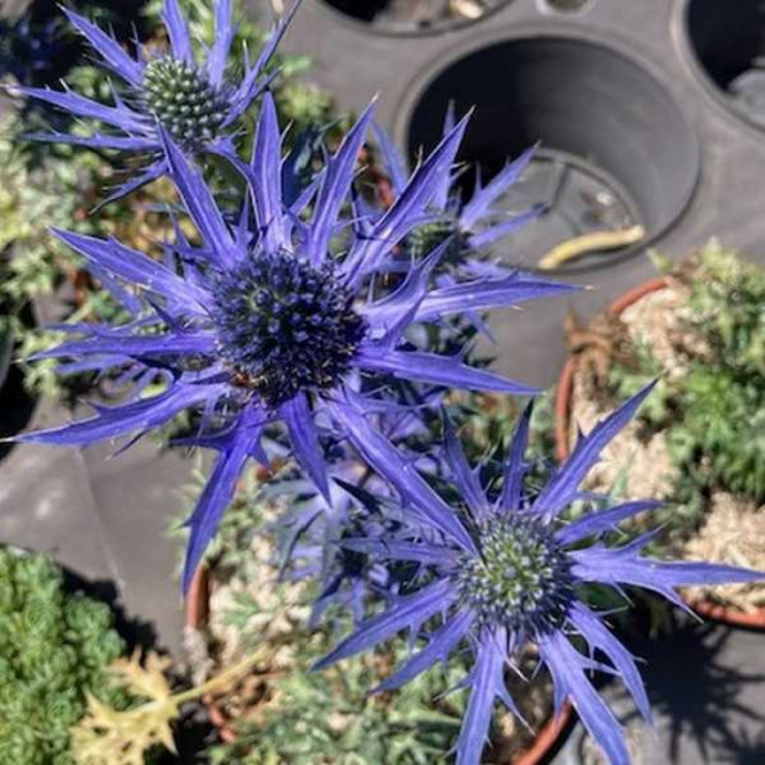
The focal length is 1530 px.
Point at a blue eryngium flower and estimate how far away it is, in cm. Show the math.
Position in the image: (274, 315)
Edges: (26, 435), (559, 283)
Apparent size = √((559 − 26)² + (435 − 283)²) = 554 px
True size ≈ 9.3 cm
Distance from the camera = focal length × true size ÷ apparent size = 1530 × 9.3 ÷ 554 = 25.7 cm
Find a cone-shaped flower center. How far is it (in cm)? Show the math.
Position in the image: (285, 325)
Edges: (228, 273), (340, 377)
Apparent size = √((340 − 228)² + (377 − 273)²) = 153 px
True size ≈ 2.6 cm
Distance from the camera = focal length × true size ÷ apparent size = 1530 × 2.6 ÷ 153 = 26.0 cm
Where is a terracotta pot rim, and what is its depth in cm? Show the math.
Position in the image: (230, 736)
Edges: (187, 626), (554, 745)
Apparent size = √((554 − 187)² + (745 − 626)²) = 386 px
True size ≈ 9.5 cm
Distance from the camera = focal length × true size ÷ apparent size = 1530 × 9.5 ÷ 386 = 37.7 cm
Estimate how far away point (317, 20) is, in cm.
48.8
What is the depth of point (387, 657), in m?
0.37
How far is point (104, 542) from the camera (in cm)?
43.7
